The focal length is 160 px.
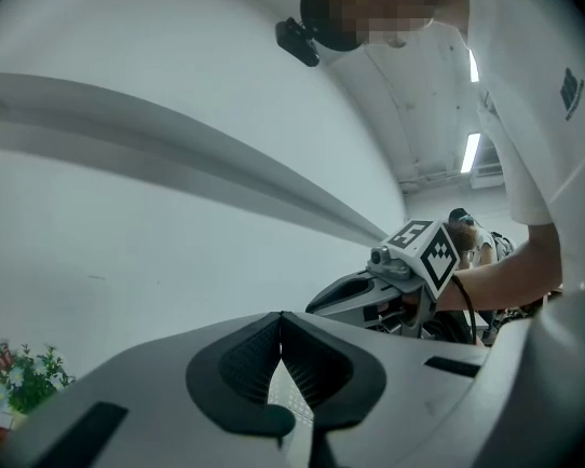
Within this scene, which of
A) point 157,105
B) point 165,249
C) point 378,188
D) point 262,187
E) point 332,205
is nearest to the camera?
point 157,105

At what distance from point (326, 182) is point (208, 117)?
62.6cm

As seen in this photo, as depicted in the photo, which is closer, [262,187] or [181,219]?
[181,219]

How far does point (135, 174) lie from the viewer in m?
0.36

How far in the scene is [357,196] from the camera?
117.2 centimetres

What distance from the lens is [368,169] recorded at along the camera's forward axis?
154.3 centimetres

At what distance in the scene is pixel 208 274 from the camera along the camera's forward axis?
20.70 inches

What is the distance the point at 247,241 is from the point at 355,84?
92.98 inches

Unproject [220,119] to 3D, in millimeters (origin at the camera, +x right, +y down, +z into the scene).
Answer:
(-219, -356, 411)

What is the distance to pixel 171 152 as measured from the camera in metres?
0.44

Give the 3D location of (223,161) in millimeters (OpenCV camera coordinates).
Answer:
(-265, -284, 568)

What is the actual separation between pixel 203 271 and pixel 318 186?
2.064ft

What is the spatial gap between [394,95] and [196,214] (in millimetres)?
2772

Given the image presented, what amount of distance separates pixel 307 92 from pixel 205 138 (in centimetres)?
83.1

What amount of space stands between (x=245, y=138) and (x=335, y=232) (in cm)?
94.9

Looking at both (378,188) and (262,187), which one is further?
(378,188)

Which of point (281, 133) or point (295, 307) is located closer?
point (281, 133)

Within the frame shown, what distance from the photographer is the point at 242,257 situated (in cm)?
63.5

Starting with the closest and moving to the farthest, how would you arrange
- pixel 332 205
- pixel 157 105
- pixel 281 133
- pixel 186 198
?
pixel 157 105
pixel 186 198
pixel 281 133
pixel 332 205

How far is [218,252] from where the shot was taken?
562 millimetres

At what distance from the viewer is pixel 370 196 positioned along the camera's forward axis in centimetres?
144.7

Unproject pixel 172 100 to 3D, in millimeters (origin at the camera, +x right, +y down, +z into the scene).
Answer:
(-324, -364, 298)

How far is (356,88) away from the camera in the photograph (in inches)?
63.86
